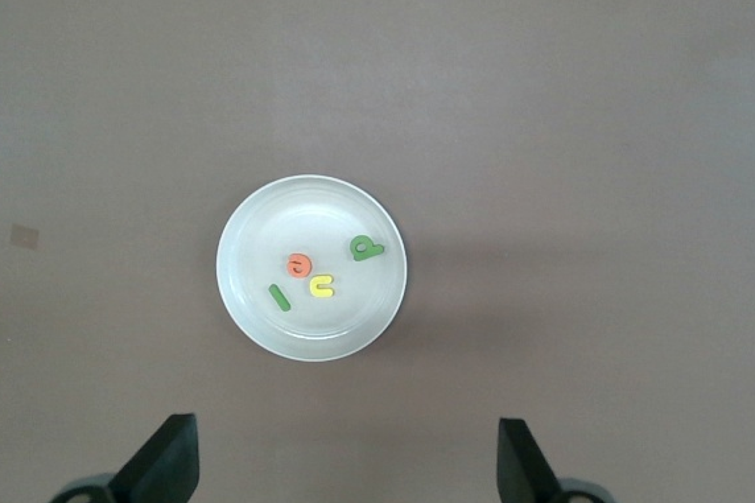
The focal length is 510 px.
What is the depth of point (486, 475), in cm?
58.7
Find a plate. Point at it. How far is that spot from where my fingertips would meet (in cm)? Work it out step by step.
Where the fingertips would meet: pixel (352, 428), depth ~ 16.4 cm
Plate: pixel (310, 259), depth ~ 55.0 cm
Forward = object depth - fingertip depth = 55.0 - 16.4 = 38.6 cm
Right of the fingertips ~ -7.0 cm
Down from the fingertips ~ -4.1 cm
Straight-line distance = sqrt(forward**2 + right**2 + down**2) = sqrt(38.6**2 + (-7.0)**2 + (-4.1)**2) = 39.4 cm
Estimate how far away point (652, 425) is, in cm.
57.3
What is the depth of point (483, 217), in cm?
54.2
